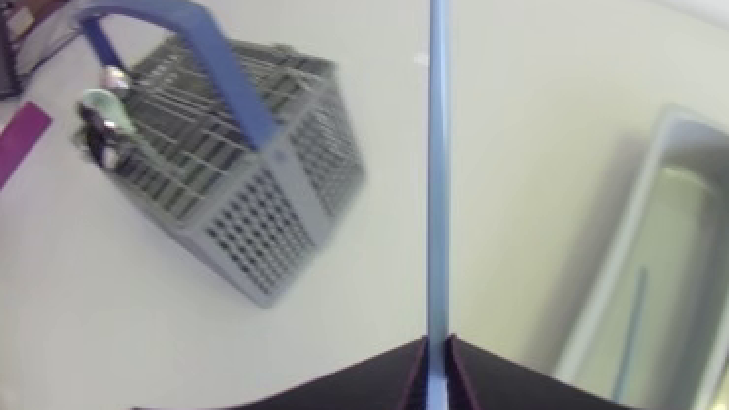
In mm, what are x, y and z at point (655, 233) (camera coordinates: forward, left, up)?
(285, -216, -19)

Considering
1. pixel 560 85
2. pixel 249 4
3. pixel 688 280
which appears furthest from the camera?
pixel 249 4

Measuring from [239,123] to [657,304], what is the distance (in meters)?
0.292

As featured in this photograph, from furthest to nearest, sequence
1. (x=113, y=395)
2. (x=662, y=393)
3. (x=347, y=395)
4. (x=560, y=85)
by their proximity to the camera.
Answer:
(x=560, y=85), (x=113, y=395), (x=662, y=393), (x=347, y=395)

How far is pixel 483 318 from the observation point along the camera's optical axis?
287 millimetres

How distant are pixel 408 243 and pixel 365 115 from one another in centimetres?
15.4

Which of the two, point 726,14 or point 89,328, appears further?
point 726,14

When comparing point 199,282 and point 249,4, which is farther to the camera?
point 249,4

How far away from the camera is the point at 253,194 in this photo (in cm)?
26.5

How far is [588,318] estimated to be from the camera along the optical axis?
221mm

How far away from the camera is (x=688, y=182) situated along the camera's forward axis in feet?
0.983

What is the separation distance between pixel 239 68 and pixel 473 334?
0.717ft

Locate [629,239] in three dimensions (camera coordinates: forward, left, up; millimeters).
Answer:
(237, -159, -20)

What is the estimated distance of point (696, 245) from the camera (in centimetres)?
26.9

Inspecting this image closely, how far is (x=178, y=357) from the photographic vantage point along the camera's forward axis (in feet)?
1.073

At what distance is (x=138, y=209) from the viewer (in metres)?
0.439

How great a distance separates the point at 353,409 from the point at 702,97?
0.471m

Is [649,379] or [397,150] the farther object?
[397,150]

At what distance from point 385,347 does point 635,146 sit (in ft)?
0.890

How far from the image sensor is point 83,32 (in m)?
0.307

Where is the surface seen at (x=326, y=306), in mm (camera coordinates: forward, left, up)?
(322, 29, -73)

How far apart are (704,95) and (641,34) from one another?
0.379ft

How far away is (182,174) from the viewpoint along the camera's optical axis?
26.3cm
